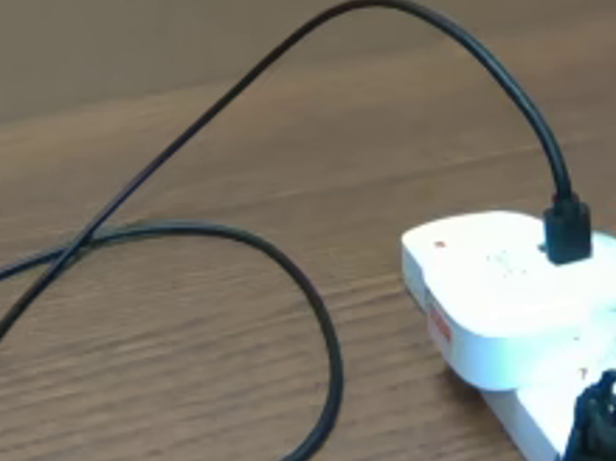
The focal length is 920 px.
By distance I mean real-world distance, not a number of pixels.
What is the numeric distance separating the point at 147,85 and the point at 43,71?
0.073m

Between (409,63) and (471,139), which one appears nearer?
(471,139)

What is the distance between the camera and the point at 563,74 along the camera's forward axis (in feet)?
1.955

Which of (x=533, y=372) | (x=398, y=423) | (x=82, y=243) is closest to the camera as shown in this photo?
(x=533, y=372)

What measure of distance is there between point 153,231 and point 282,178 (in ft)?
0.266

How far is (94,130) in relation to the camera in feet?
1.914

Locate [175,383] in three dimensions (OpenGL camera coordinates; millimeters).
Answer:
(-55, -62, -380)

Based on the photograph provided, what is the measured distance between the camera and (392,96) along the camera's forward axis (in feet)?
1.926

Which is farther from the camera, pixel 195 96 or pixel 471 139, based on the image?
pixel 195 96

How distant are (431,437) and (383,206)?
0.156 metres

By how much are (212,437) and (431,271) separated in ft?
0.336

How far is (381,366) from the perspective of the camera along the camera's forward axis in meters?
0.383

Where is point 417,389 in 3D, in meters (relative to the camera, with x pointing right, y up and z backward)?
(0.039, -0.059, -0.372)

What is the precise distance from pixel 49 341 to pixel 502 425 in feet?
0.622

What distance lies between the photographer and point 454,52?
63.7cm

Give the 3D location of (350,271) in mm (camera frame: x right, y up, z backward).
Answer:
(18, -18, -439)

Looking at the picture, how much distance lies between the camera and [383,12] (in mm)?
642

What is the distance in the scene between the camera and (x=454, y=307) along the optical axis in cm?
33.4

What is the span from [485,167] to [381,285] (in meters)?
0.116

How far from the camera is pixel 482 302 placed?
0.332 m

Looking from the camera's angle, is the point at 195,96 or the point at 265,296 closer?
the point at 265,296

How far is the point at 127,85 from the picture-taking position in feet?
2.037

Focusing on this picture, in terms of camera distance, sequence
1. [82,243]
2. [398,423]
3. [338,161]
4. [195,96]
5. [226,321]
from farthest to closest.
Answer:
[195,96] > [338,161] > [82,243] > [226,321] > [398,423]
